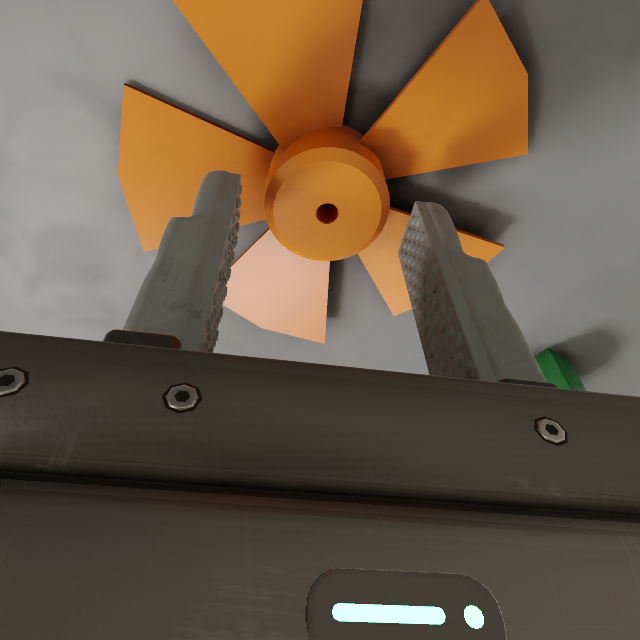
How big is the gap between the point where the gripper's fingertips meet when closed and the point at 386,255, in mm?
43

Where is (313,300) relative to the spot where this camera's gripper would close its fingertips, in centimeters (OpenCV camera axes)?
(-0.4, 2.5, 4.2)

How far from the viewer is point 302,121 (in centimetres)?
14.7

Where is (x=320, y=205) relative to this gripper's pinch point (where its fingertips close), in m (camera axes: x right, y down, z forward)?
(-0.001, -0.003, -0.001)

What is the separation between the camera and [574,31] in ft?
0.456

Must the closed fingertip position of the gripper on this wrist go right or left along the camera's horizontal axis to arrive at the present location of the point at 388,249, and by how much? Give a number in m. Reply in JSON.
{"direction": "right", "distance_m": 0.025}

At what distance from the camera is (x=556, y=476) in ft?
0.200

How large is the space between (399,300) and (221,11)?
4.74 inches

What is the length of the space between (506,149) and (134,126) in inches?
4.76

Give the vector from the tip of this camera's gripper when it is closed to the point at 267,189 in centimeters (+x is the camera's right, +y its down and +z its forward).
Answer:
(-1.8, -0.8, -0.3)

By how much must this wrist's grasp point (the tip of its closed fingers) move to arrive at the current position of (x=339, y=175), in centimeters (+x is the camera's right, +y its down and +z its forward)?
(0.4, -1.0, -0.8)

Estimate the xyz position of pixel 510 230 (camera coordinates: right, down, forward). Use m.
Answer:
(0.073, -0.034, 0.183)

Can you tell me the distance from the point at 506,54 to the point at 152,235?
4.94 inches

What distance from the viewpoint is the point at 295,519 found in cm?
5.0

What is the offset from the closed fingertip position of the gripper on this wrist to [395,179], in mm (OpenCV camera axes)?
(25, -17, 19)

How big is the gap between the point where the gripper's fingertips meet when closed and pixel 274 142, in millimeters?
33

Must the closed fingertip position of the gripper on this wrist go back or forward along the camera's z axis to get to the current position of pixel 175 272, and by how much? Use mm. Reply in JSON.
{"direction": "back", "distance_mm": 51}

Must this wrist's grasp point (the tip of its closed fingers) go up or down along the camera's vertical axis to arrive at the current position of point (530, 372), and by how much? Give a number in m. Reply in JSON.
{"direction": "down", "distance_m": 0.043}

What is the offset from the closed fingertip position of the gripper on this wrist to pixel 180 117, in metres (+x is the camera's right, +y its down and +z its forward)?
(-0.045, -0.031, 0.000)

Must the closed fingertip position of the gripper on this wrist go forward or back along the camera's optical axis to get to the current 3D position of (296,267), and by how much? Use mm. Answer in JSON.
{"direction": "forward", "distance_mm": 34}
